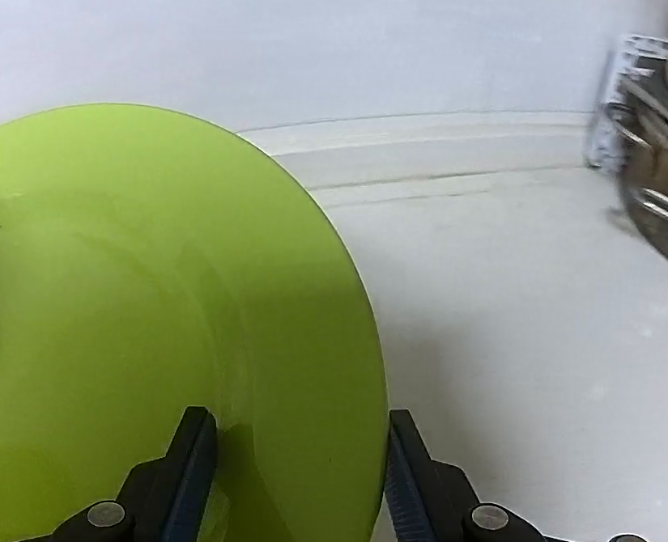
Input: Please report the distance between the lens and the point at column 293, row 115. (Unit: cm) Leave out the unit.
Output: 40
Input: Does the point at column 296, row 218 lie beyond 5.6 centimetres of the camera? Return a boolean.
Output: true
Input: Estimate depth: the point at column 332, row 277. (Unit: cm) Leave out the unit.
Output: 12
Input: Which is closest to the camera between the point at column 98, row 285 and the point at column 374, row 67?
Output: point at column 98, row 285
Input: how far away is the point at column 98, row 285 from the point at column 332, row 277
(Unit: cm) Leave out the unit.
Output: 7
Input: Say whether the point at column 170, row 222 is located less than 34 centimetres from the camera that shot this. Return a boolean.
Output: true
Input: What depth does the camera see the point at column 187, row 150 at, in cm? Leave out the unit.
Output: 14
